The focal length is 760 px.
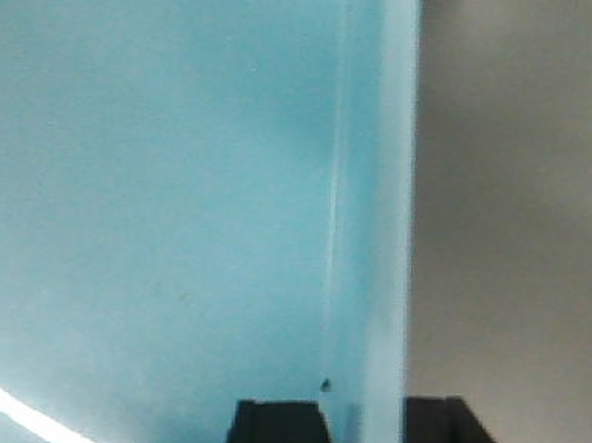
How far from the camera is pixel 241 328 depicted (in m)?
0.184

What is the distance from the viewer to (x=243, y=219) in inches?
7.44

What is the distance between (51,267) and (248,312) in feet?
0.152

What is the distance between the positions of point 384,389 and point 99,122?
0.401ft

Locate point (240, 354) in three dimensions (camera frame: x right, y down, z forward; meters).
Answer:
(-0.013, 0.032, 0.183)

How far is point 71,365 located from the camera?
0.180m

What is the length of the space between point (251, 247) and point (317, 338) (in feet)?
0.090

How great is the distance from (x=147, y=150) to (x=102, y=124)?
12 millimetres

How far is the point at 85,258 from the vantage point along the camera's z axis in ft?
0.603

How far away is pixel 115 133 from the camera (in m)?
0.188

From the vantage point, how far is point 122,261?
18.4 cm

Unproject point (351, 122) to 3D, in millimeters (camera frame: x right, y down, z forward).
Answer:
(13, -23, 183)

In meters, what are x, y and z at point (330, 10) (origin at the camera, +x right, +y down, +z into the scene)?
(0.009, -0.055, 0.201)

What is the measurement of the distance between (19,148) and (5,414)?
0.061 meters

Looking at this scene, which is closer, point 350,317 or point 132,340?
point 350,317

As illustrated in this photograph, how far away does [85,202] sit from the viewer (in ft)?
0.609

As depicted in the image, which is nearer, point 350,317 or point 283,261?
point 350,317

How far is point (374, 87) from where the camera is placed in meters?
0.127

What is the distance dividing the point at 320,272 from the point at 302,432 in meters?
0.086

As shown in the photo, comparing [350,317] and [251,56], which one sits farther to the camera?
[251,56]

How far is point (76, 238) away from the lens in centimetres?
18.4
